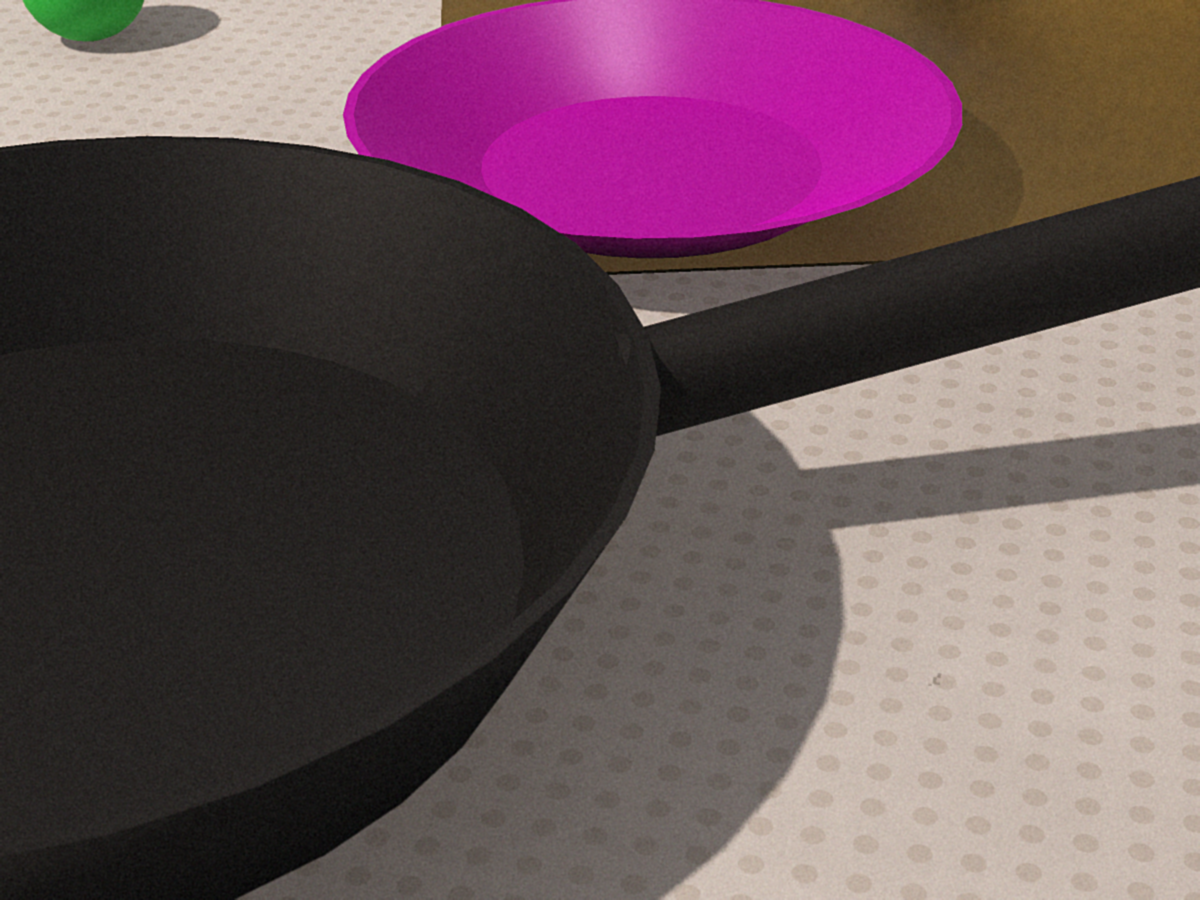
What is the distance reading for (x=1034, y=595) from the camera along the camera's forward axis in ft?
1.178

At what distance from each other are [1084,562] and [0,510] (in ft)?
0.735

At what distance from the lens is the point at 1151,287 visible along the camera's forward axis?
0.361 metres

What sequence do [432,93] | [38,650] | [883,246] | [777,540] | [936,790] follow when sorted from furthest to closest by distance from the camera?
1. [432,93]
2. [883,246]
3. [777,540]
4. [38,650]
5. [936,790]

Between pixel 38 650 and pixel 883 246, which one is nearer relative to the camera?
pixel 38 650

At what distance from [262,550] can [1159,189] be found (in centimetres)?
19.4

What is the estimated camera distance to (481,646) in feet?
1.121

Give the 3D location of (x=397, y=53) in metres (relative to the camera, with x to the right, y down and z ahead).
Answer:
(-0.060, -0.117, 0.538)

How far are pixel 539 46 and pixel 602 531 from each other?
0.296 metres

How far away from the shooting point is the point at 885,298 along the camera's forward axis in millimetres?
355

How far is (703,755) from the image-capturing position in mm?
322

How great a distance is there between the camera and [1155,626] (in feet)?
1.150

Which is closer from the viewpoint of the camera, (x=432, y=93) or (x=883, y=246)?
(x=883, y=246)

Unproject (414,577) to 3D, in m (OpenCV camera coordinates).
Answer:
(-0.037, 0.025, 0.360)

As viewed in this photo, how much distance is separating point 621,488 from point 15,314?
0.632 feet

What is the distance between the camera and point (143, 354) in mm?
434

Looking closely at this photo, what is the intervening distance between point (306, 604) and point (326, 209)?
0.116m

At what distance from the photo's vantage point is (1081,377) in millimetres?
427

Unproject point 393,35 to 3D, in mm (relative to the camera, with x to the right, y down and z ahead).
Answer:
(-70, -141, 618)

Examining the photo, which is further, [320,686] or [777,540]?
[777,540]

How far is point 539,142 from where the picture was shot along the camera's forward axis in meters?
0.531

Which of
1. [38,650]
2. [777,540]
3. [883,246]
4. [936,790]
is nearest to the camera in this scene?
[936,790]

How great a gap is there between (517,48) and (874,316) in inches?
9.51
